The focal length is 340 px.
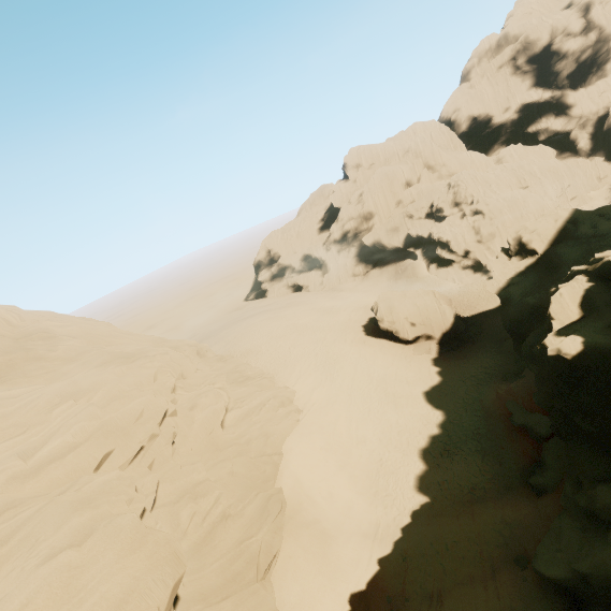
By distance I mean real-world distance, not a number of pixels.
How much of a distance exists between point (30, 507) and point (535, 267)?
33561mm

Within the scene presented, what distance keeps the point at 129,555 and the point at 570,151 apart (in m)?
103

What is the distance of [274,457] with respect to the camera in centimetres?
2242

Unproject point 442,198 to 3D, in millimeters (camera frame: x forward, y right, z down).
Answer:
(61652, 24854, -19441)

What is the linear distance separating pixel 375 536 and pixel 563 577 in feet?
30.5

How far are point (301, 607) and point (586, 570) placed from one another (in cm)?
1094

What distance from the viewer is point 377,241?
71.0 meters

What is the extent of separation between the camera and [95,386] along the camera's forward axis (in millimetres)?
17292

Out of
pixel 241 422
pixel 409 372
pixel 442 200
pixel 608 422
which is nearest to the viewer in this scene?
pixel 608 422

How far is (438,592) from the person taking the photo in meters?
15.5

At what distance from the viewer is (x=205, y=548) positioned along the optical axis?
14.2m

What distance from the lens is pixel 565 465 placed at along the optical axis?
18535 millimetres

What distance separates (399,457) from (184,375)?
16.7m

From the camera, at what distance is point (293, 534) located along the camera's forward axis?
700 inches

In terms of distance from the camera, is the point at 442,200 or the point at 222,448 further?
the point at 442,200

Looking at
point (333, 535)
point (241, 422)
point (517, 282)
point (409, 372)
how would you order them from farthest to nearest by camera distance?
point (409, 372)
point (517, 282)
point (241, 422)
point (333, 535)

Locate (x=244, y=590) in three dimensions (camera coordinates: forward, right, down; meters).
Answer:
(12.37, -2.16, 10.10)

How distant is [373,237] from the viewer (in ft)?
236

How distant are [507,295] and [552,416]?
495 inches

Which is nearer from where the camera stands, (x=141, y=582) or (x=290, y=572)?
(x=141, y=582)

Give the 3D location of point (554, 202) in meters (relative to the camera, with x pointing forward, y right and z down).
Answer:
(57.73, 42.17, -17.49)

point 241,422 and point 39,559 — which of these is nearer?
point 39,559

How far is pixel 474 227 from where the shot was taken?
53474mm
